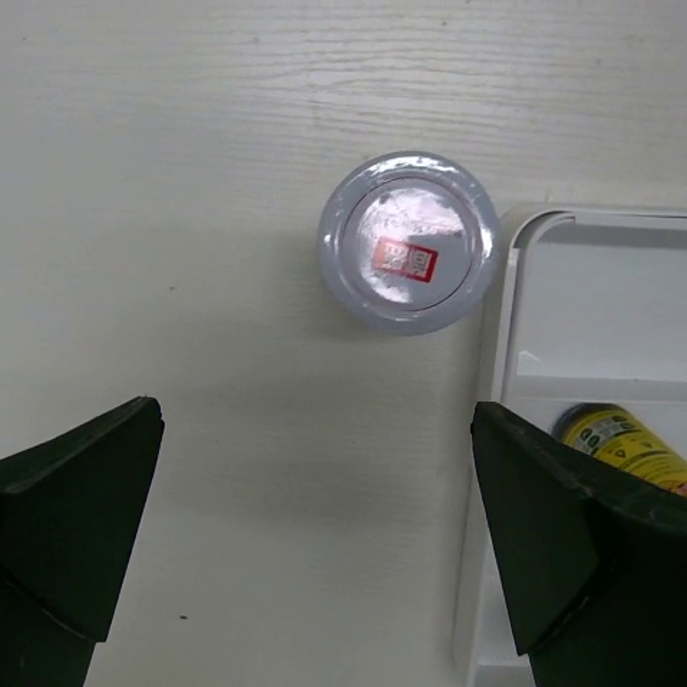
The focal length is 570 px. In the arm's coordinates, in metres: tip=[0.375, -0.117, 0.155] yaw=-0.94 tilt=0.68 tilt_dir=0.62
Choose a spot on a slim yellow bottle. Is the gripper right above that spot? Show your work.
Slim yellow bottle: at (604, 430)
Where the gripper would land: (321, 325)
Gap right in the image ≈ 0.130 m
Gap up in the image ≈ -0.042 m
Image right, in the arm's axes = (cos(yaw), sin(yaw)) = (cos(-0.94), sin(-0.94)) = (0.590, -0.808)
Image up, in the arm's axes = (-sin(yaw), cos(yaw)) = (0.808, 0.590)
Move = gap right · image right + gap up · image up = 0.130 · (0.590, -0.808) + (-0.042) · (0.808, 0.590) = (0.043, -0.130) m
Target = tip + move = (0.375, -0.117) + (0.043, -0.130) = (0.418, -0.247) m
Length of the move = √(0.043² + (-0.130)²) = 0.137 m
Lined up (within 0.02 m)? 0.137 ≥ 0.02, so no
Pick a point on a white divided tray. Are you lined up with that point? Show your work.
White divided tray: at (661, 314)
Where the gripper would land: (321, 325)
Gap right in the image ≈ 0.170 m
Gap up in the image ≈ 0.007 m
Image right, in the arm's axes = (cos(yaw), sin(yaw)) = (cos(-0.94), sin(-0.94)) = (0.590, -0.808)
Image up, in the arm's axes = (-sin(yaw), cos(yaw)) = (0.808, 0.590)
Move = gap right · image right + gap up · image up = 0.170 · (0.590, -0.808) + 0.007 · (0.808, 0.590) = (0.106, -0.133) m
Target = tip + move = (0.375, -0.117) + (0.106, -0.133) = (0.481, -0.250) m
Length of the move = √(0.106² + (-0.133)²) = 0.170 m
Lined up (within 0.02 m)? 0.170 ≥ 0.02, so no
